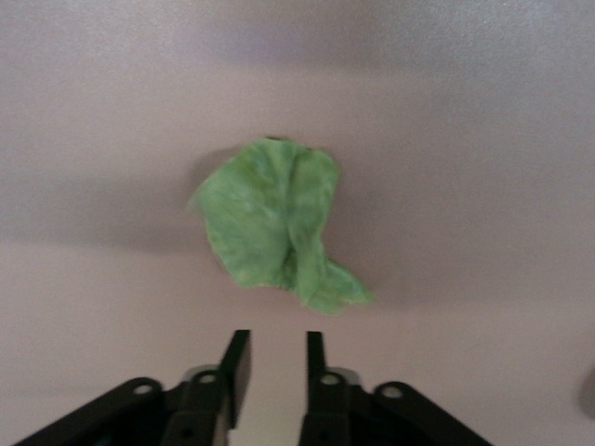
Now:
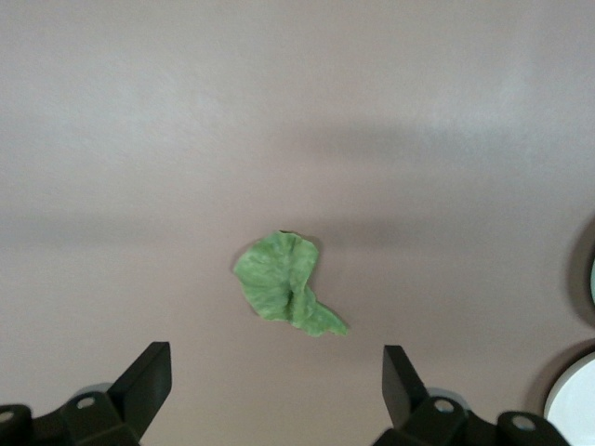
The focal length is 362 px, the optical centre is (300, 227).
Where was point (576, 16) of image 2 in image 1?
out of view
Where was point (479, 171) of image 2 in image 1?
out of view
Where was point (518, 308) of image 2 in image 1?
out of view
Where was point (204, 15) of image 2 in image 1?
out of view
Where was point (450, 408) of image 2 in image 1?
on the gripper
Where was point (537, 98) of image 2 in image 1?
out of view
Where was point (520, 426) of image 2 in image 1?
on the gripper
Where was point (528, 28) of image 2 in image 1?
out of view
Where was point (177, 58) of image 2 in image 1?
out of view
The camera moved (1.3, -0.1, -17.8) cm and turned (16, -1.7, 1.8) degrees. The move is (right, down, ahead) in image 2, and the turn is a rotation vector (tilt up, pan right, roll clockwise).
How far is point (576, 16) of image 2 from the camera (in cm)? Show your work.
Match in image 1: out of view, so can't triangulate
Depth by eye ~ 36.0 cm
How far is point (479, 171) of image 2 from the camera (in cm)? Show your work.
Match in image 1: out of view, so can't triangulate
Depth by eye ~ 39.4 cm
